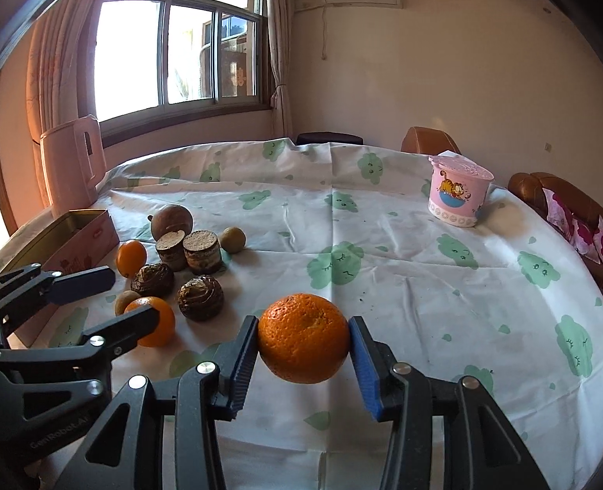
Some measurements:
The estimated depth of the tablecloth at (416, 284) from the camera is 19.3 centimetres.
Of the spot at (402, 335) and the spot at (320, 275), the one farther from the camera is the spot at (320, 275).
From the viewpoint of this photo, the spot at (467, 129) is 170.5 centimetres away.
